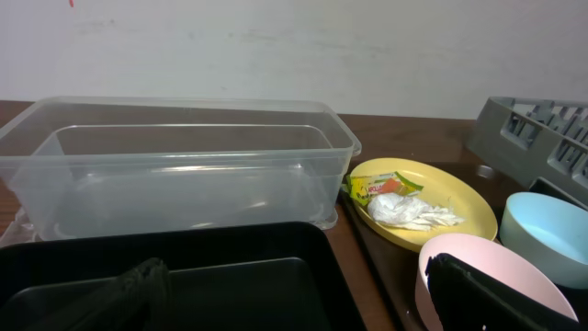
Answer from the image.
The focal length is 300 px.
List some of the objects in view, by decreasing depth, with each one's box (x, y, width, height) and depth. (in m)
gray plastic dish rack: [467, 97, 121, 112]; 0.464 m
yellow plate: [351, 158, 147, 94]; 0.432 m
yellow snack wrapper: [345, 172, 79, 34]; 0.376 m
light blue bowl: [500, 192, 88, 97]; 0.374 m
crumpled white tissue: [368, 193, 97, 38]; 0.330 m
black tray: [0, 223, 365, 107]; 0.282 m
pink bowl: [415, 234, 162, 97]; 0.281 m
clear plastic container: [0, 97, 361, 143]; 0.233 m

